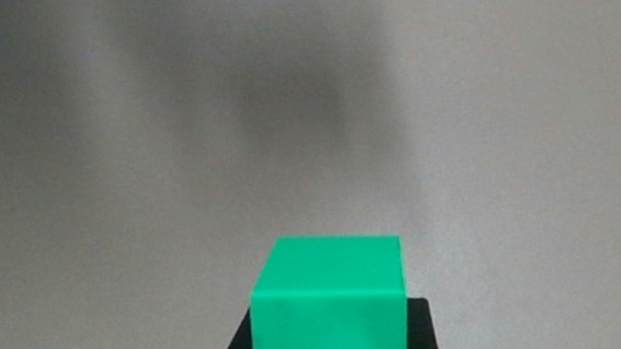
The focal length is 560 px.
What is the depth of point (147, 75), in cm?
29.1
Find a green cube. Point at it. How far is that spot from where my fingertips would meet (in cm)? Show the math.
Where the fingertips would meet: pixel (338, 329), depth ≈ 16.4 cm
Green cube: pixel (329, 298), depth ≈ 12.3 cm
Forward = object depth − fingertip depth = 12.3 − 16.4 = -4.1 cm
Right of the fingertips ≈ 0.1 cm
Down from the fingertips ≈ -2.2 cm
Total distance = √(forward² + right² + down²) = √((-4.1)² + 0.1² + (-2.2)²) = 4.7 cm
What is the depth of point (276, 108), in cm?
29.4
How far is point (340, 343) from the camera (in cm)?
12.4
